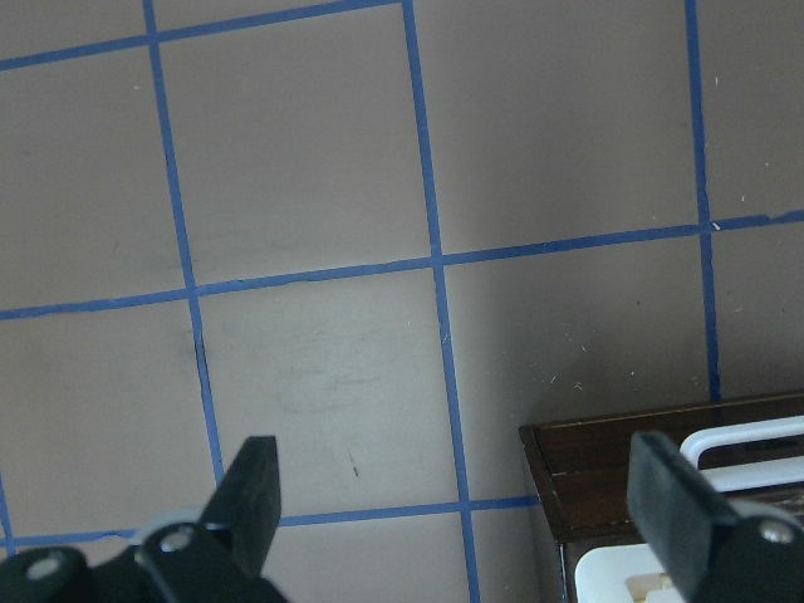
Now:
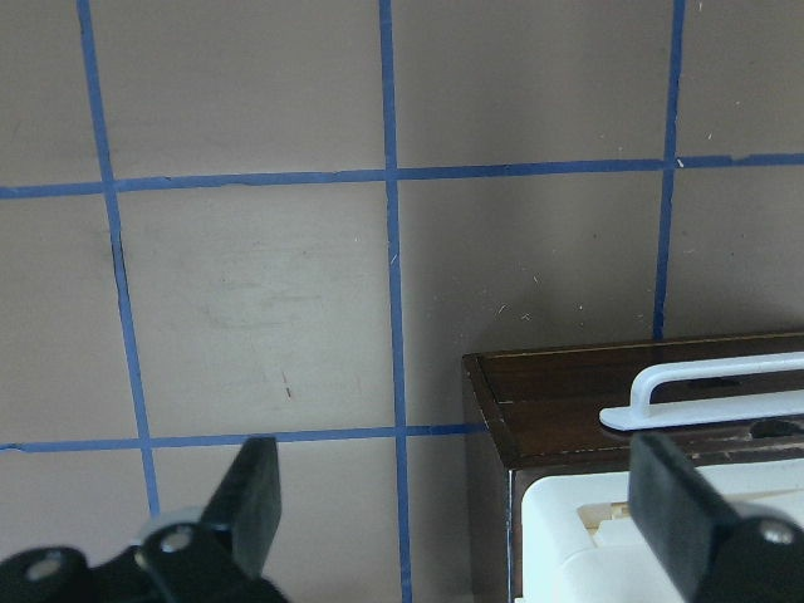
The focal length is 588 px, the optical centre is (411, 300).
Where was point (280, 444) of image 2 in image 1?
[351, 522]
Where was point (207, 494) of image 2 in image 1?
[286, 573]
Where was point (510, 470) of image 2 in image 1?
[561, 542]
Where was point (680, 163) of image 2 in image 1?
[716, 227]
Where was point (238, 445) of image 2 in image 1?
[311, 524]
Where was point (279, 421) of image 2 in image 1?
[348, 500]
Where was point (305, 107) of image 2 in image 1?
[356, 209]
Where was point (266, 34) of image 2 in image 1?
[319, 150]
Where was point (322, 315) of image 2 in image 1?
[382, 396]
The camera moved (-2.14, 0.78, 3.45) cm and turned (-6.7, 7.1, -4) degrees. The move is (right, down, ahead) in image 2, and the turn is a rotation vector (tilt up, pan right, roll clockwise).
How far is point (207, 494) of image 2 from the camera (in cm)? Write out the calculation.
Same point in image 1: (286, 573)
Lens distortion: small
With the camera's turn undone = (286, 573) rotated by (6.7, -7.1, 4) degrees = (198, 490)
Shift in x = 198 − 207 = -9 px, too small to triangulate
Depth ≈ 55.8 cm
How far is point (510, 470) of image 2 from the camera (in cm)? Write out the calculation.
Same point in image 1: (561, 542)
Lens distortion: small
With the camera's turn undone = (561, 542) rotated by (6.7, -7.1, 4) degrees = (467, 467)
Shift in x = 467 − 510 = -43 px
Pixels from centre = 467 − 411 = 56 px
Depth = (focal length × move right − pixels from centre × move ahead) / shift = (588 × (-2.14) − 56 × 3.45) / (-43) = (-1258.32 − 193.2) / (-43) = -1451.52 / (-43) = 33.8 cm
